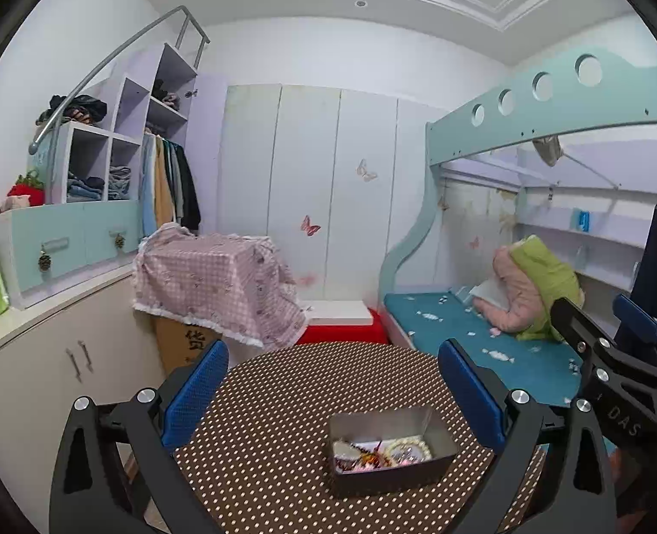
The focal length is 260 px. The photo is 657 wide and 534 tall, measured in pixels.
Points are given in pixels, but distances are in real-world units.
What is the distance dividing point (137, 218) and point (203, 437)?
1.075 metres

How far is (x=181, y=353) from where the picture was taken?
3.392ft

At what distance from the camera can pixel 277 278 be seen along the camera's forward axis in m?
1.385

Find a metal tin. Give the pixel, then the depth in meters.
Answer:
[391,471], 0.204 meters

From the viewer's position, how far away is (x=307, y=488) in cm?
23.0

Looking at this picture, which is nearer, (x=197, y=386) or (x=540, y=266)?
(x=197, y=386)

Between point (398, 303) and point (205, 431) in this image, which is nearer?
point (205, 431)

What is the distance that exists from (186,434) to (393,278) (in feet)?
5.731

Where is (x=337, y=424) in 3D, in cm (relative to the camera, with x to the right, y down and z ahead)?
(1.0, 19.8, 29.1)

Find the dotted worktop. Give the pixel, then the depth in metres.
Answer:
(290, 398), 0.403 metres

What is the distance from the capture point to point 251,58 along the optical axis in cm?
133.8

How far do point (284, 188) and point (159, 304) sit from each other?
1004 mm

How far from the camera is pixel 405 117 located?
152.4 cm

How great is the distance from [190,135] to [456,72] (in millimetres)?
1991

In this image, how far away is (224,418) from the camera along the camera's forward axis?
0.337 metres

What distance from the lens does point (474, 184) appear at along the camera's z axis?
1.645 metres

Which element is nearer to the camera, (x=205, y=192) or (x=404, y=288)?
(x=205, y=192)

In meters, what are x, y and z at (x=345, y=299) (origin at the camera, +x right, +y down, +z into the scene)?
(0.118, 0.221, 1.781)

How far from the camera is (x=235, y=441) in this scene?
294 mm
